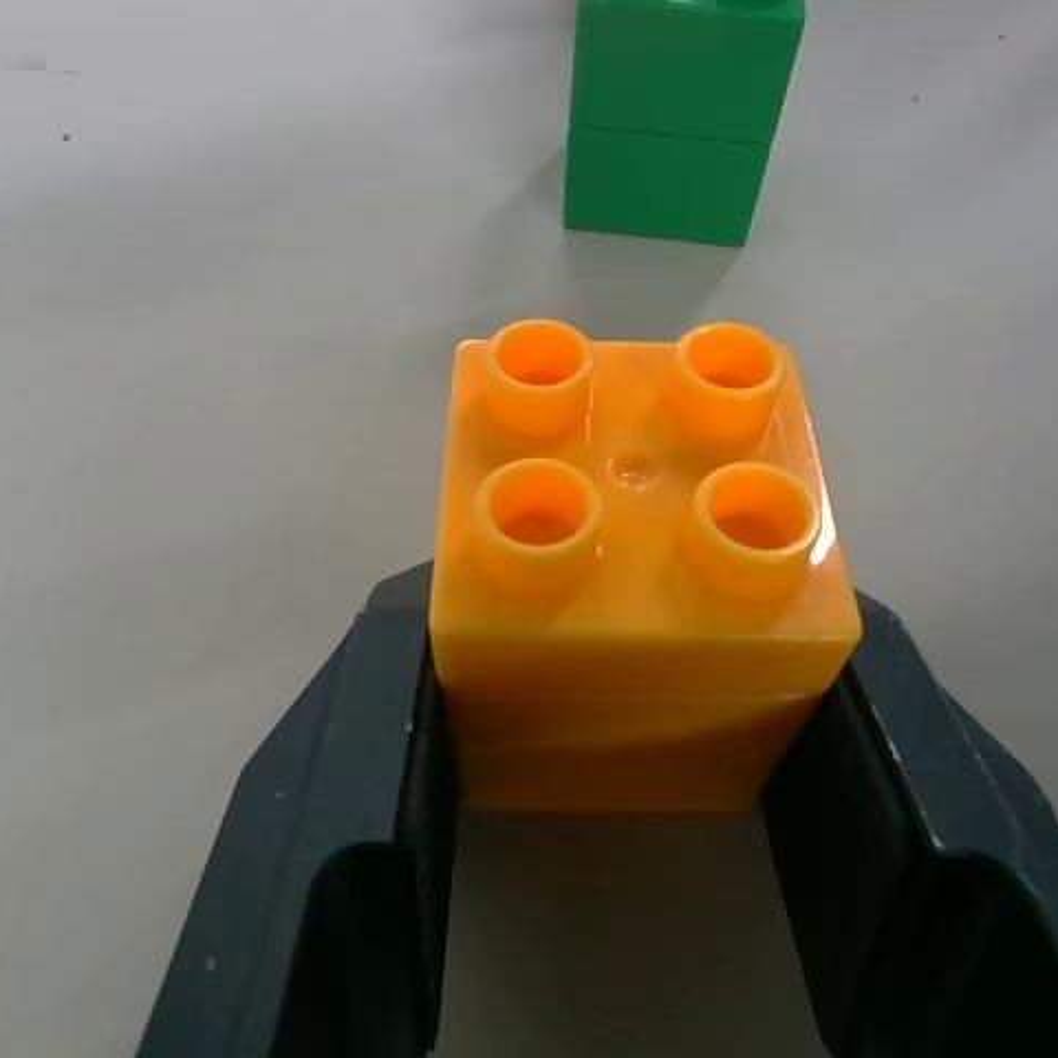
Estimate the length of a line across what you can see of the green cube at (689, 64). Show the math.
Actual size ≈ 3.1 cm
Edges: (576, 55), (789, 73)
Size in pixels = sqrt((789 - 576)^2 + (73 - 55)^2) = 214 px
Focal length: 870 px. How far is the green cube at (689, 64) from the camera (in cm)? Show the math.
Distance from the camera = focal length * actual size / size in pixels = 870 * 3.1 / 214 = 12.6 cm
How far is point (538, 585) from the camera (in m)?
0.07
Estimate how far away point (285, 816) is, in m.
0.06
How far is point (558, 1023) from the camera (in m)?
0.07
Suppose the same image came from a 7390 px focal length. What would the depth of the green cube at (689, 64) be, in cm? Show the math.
Distance from the camera = focal length * actual size / size in pixels = 7390 * 3.1 / 214 = 107.1 cm
